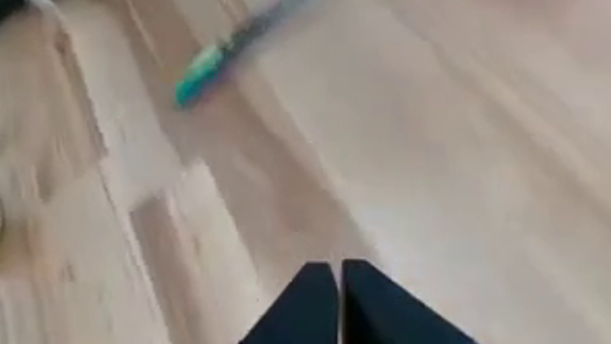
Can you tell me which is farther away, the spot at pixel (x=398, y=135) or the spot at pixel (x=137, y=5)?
Between the spot at pixel (x=398, y=135) and the spot at pixel (x=137, y=5), the greater distance from the camera belongs to the spot at pixel (x=137, y=5).
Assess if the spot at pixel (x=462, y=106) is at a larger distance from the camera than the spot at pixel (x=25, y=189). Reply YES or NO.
NO
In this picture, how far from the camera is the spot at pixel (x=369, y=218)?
The estimated depth of the spot at pixel (x=369, y=218) from the camera is 25.8 cm.
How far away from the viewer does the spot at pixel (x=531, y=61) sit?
The spot at pixel (x=531, y=61) appears at a camera distance of 26.4 cm.
